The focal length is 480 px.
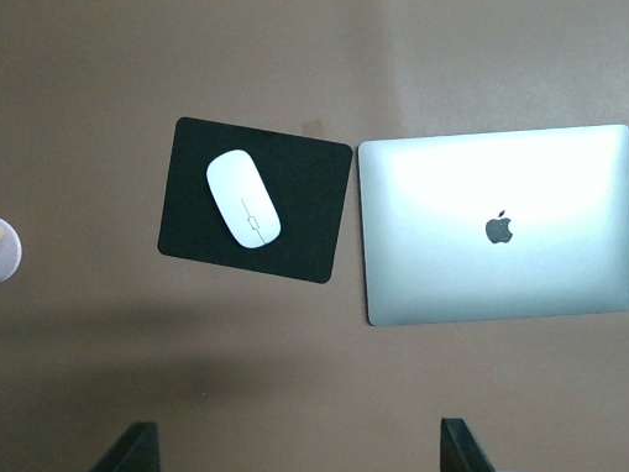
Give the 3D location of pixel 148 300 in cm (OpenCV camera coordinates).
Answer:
(-19.5, 7.7, 57.0)

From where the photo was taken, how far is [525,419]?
54.5 cm

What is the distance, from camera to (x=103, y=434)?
582 mm

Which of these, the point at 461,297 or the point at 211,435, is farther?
the point at 211,435

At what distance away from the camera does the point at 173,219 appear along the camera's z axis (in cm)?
56.2

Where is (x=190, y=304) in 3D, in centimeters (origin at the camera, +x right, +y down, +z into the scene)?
(-14.5, 8.1, 56.7)

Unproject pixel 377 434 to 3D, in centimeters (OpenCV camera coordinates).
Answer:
(7.5, 23.6, 55.9)

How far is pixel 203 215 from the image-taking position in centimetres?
55.9

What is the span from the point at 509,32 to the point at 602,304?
1.063 feet

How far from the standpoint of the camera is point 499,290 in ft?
1.754

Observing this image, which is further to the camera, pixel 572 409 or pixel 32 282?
pixel 32 282

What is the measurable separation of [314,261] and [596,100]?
36.4cm

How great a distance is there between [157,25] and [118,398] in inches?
17.32

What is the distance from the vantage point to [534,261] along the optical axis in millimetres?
531

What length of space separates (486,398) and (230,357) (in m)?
0.305

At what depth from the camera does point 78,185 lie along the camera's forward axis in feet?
1.869

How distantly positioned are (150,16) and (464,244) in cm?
43.9

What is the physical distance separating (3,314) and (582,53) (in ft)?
2.421

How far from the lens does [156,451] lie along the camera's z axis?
14.9 centimetres

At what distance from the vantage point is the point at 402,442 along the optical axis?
1.828 feet

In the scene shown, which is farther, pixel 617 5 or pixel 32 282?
pixel 32 282
